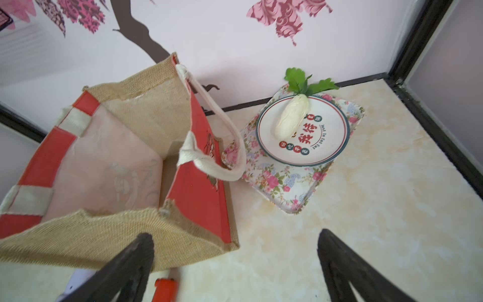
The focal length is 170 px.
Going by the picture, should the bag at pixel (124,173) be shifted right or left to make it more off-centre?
left

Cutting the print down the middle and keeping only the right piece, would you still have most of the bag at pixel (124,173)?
no

